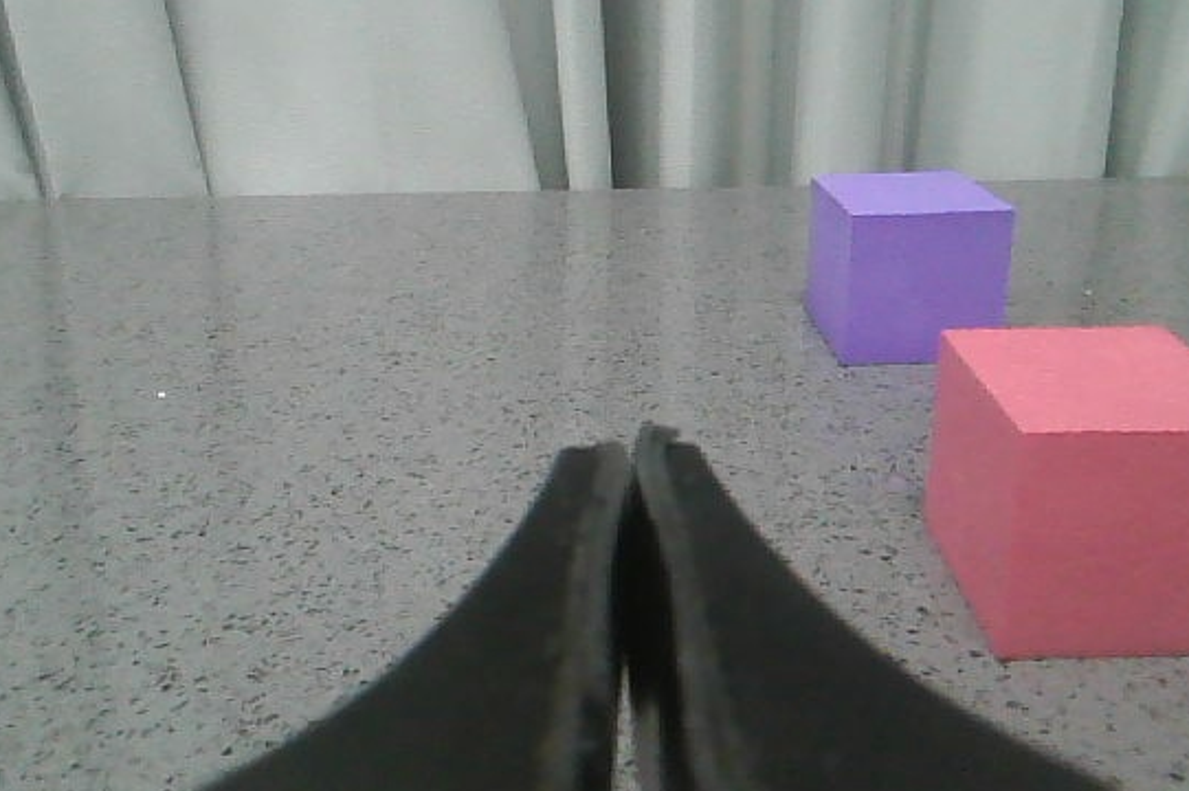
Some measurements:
Before the grasp: does the purple cube near column 910, row 249 fit within a 3 cm grip aperture? Format: JSON -> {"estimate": false}
